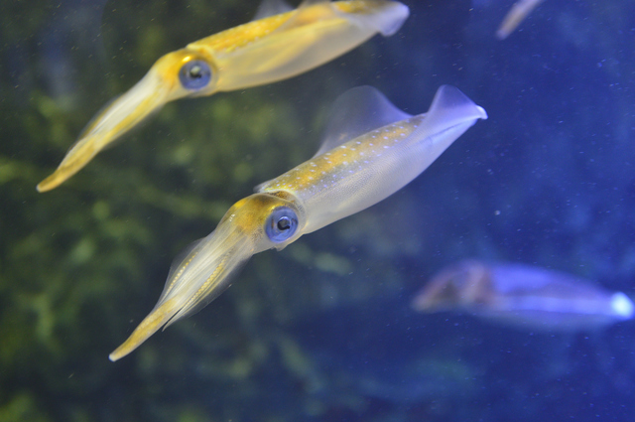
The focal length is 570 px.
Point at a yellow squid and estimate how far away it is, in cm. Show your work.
Position in the image: (313, 193)
Opposite edges: (110, 356), (458, 91)
Span in the image = sqrt((458 - 110)^2 + (356 - 91)^2) = 437 px
Actual span ≈ 26.0 cm
Depth = focal length * actual span / span in the image = 570 * 26.0 / 437 = 33.9 cm
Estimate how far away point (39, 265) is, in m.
0.425
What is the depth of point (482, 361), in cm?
42.9
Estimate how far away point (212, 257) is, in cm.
31.2
